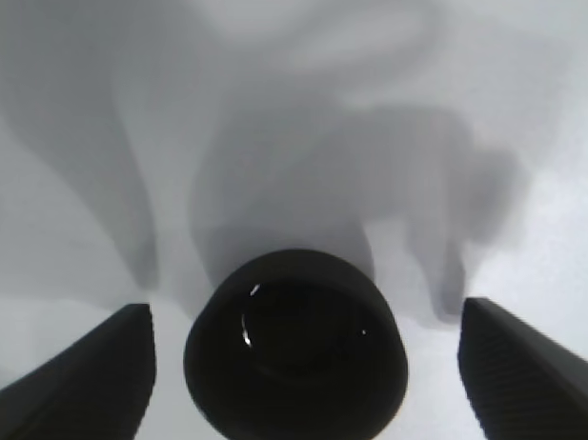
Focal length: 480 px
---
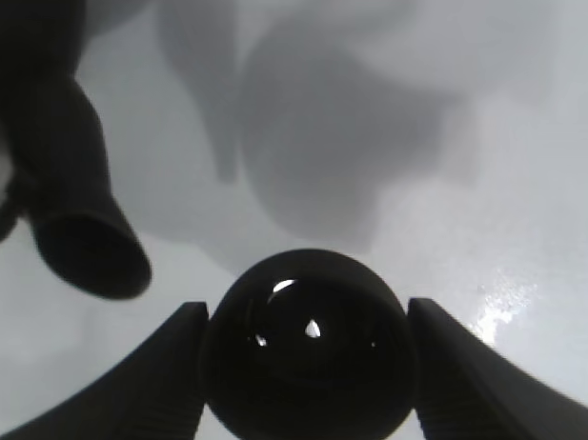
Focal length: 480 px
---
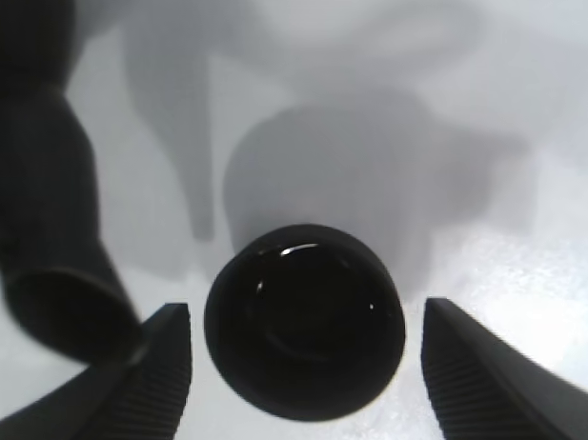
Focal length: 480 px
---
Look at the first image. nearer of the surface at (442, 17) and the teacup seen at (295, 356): The surface at (442, 17)
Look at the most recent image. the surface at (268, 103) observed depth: 0.130 m
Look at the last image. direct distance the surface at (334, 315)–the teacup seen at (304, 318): 0.009 m
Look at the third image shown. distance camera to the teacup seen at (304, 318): 0.138 m
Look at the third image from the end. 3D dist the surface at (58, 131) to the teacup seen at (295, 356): 0.086 m
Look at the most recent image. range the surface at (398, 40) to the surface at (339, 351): 0.086 m
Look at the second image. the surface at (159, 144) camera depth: 0.157 m
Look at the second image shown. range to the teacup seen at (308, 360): 0.121 m
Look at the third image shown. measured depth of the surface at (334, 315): 0.137 m
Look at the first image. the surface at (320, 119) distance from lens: 0.116 m
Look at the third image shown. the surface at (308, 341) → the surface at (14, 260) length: 0.086 m
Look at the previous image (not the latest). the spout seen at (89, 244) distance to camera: 0.093 m
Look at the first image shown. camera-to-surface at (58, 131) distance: 0.121 m
